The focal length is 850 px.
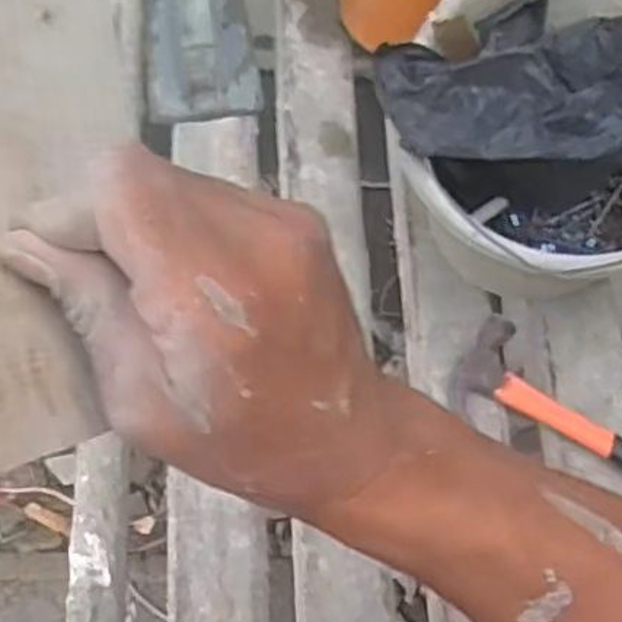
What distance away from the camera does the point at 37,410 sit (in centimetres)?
24.4

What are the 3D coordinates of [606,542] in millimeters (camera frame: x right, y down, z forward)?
(91, 72, 268)

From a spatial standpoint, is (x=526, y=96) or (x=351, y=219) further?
(x=351, y=219)

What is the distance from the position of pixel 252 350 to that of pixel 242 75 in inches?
24.64

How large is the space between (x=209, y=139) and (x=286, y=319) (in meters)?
0.580

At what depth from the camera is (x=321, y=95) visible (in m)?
0.788

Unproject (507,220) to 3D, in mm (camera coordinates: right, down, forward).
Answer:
(156, -71, 697)

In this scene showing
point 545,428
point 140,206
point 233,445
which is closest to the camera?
point 140,206

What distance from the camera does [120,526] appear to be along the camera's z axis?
0.633 meters

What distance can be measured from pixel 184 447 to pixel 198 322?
4.3 centimetres

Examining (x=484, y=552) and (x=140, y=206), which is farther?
(x=484, y=552)

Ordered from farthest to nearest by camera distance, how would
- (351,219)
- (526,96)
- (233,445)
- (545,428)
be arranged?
(351,219), (545,428), (526,96), (233,445)

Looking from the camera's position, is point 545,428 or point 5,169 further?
point 545,428

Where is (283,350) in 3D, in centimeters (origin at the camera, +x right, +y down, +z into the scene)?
(-0.7, 1.1, 22.8)

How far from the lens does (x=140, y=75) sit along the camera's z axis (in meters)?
0.795

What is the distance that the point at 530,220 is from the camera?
0.700 meters

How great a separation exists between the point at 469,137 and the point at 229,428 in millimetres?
383

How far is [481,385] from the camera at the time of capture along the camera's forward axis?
27.19 inches

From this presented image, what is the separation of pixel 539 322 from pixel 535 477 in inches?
17.63

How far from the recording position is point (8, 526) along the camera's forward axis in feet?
7.011

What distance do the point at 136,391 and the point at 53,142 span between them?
0.088m

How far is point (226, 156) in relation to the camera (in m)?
0.767

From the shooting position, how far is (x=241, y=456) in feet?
0.786
